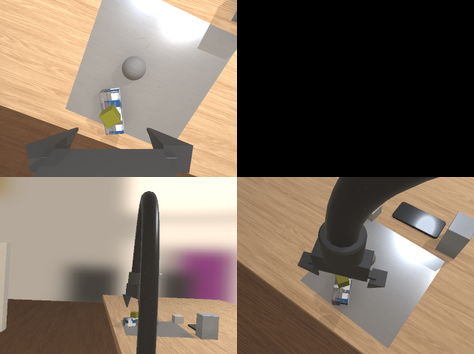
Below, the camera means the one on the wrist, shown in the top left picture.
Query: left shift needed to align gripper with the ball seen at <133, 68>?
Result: No.
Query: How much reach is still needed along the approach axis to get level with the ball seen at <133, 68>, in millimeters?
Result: 20mm.
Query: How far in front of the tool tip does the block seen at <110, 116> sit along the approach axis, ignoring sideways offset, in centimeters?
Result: 0.9cm.
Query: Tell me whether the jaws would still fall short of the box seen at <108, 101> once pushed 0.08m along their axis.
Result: No.
